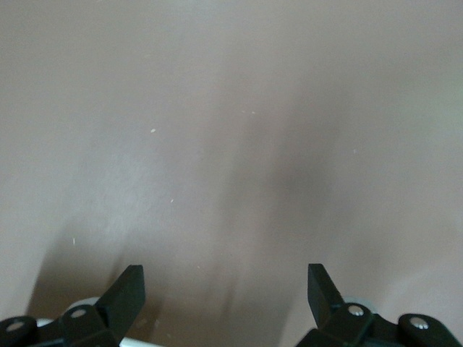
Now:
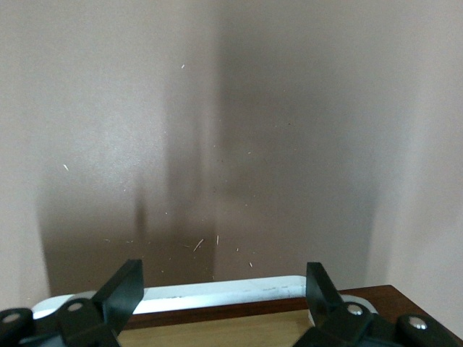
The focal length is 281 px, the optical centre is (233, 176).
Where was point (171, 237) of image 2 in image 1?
hidden
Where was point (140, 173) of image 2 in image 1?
[121, 263]
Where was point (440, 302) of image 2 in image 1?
out of view
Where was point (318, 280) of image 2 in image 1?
on the gripper
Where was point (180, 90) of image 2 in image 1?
[165, 216]
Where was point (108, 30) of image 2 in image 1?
[133, 171]
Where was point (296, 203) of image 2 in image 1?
[224, 314]
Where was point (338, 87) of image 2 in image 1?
[272, 240]
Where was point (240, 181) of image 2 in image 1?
[188, 286]
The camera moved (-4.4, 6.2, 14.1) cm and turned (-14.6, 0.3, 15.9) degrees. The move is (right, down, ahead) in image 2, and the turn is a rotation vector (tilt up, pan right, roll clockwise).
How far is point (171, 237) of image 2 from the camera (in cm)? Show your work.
In image 1: hidden, so can't triangulate
Estimated depth ≈ 29.7 cm
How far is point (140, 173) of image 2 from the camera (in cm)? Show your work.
In image 1: (121, 263)
Lens distortion: small
With the camera's turn undone = (121, 263) rotated by (14.6, -0.3, -15.9) degrees = (143, 215)
Disparity in y = 215 − 173 = 42 px
Pixels from centre = 215 − 176 = 39 px
Depth = (focal length × move down − pixels from centre × move ahead) / disparity = (281 × 6.2 − 39 × 14.1) / 42 = (1742.2 − 549.9) / 42 = 1192.3 / 42 = 28.4 cm
